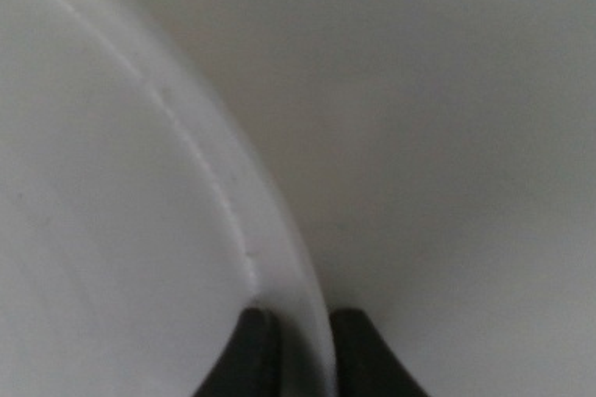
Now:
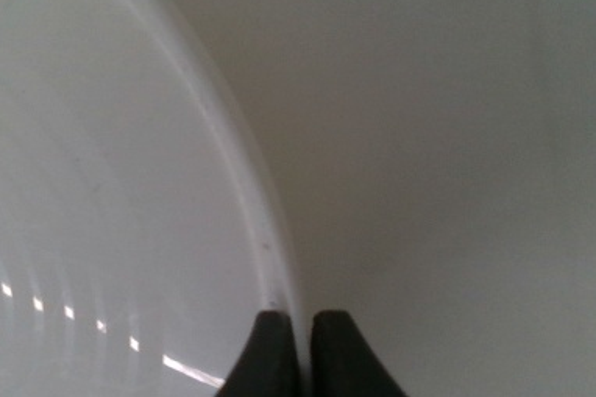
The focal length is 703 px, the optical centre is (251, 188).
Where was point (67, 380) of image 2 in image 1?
out of view
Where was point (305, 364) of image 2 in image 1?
on the gripper
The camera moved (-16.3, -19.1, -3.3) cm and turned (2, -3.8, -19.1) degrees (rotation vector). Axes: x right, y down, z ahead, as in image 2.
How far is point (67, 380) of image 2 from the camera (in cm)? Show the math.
Match in image 1: out of view, so can't triangulate
Depth by eye ≈ 14.4 cm
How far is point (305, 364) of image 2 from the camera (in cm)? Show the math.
Match in image 1: it moves with the camera, so can't triangulate
Depth by eye ≈ 11.8 cm
